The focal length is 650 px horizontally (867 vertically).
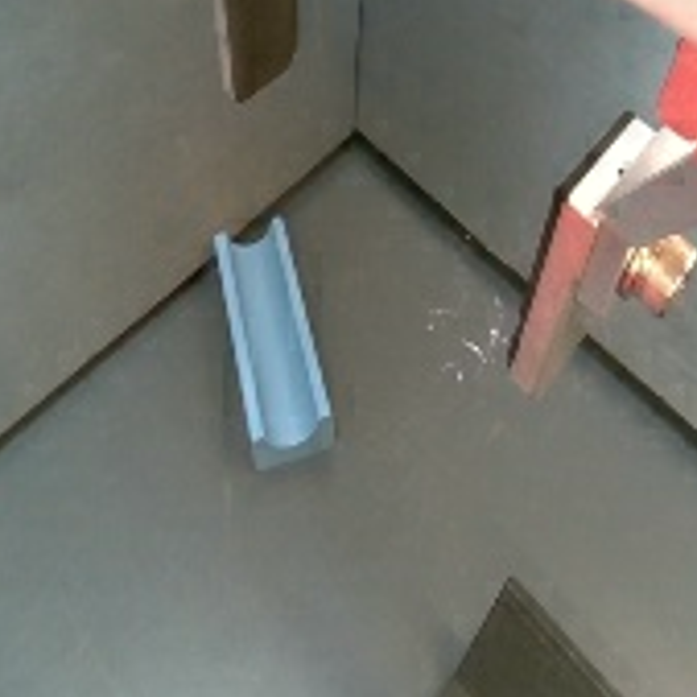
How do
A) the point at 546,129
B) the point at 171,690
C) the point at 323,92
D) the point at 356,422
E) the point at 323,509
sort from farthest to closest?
the point at 323,92 > the point at 546,129 > the point at 356,422 > the point at 323,509 > the point at 171,690

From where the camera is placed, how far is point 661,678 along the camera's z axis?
0.892 ft

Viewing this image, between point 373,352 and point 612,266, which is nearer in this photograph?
point 612,266

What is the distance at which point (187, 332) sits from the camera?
1.138 ft

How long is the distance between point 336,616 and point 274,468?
2.42 inches

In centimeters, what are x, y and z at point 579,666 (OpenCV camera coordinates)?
(8.4, 8.7, 23.8)

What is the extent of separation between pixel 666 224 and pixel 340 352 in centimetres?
24.7

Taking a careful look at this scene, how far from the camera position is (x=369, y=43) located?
40.0 centimetres

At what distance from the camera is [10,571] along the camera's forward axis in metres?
0.288

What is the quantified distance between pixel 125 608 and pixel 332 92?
24.8 centimetres

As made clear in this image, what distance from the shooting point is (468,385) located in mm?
334

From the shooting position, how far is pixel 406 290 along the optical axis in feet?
1.185

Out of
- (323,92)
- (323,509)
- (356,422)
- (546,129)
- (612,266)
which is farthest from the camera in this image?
(323,92)

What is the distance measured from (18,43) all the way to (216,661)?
234 millimetres

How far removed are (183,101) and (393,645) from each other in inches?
9.18

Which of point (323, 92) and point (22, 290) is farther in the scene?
point (323, 92)

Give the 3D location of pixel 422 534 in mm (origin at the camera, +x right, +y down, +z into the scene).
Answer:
(34, 64, 299)

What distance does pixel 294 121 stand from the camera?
1.252ft

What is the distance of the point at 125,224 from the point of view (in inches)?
13.13

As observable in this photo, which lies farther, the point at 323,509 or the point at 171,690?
the point at 323,509

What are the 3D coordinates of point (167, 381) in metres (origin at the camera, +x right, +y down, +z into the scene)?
(-0.094, 0.013, 0.333)

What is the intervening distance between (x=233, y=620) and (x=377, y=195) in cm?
20.5

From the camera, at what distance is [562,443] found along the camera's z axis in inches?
12.60
